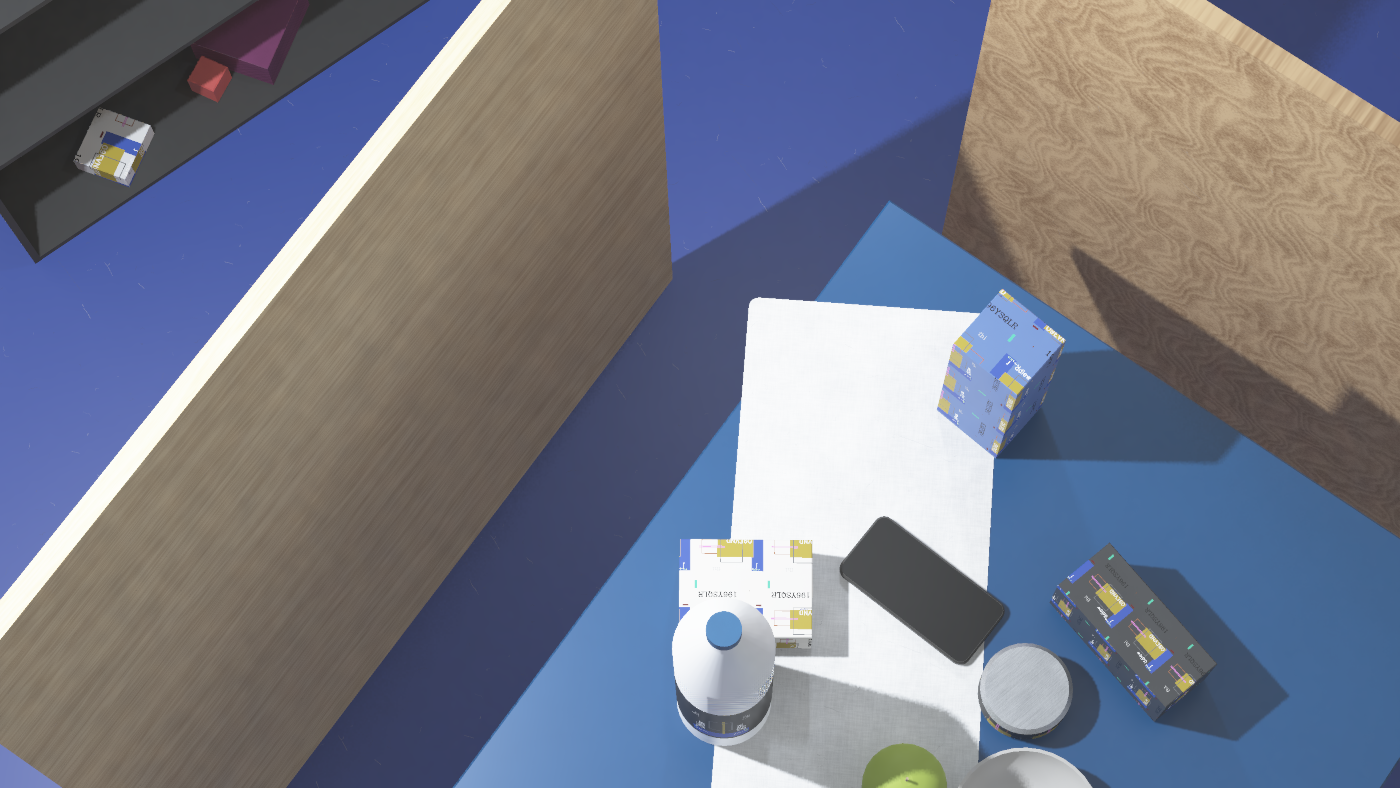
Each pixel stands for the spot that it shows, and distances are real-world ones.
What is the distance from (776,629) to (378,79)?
128.1 centimetres

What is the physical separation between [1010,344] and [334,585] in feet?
2.81

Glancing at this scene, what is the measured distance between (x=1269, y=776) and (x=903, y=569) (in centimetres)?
38.5

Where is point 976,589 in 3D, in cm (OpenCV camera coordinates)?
(25.8, 18.3, 268.6)

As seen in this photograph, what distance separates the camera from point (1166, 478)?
8.938ft

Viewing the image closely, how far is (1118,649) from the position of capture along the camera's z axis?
2601mm

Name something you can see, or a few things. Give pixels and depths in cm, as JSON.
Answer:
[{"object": "box", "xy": [753, 581], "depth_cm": 264.8}]

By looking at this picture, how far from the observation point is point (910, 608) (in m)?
2.68

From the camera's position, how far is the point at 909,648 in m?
2.68

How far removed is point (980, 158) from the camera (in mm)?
3052

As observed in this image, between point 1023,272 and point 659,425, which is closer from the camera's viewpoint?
point 1023,272

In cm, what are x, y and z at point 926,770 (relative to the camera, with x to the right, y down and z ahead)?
(20.3, 33.8, 257.9)

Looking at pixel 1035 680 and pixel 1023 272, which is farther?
pixel 1023 272

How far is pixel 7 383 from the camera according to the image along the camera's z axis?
354.0 cm

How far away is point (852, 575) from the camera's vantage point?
2.69 m

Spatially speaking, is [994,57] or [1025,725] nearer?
[1025,725]

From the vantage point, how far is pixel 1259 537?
2.71 m

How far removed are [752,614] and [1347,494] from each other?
102.7 centimetres
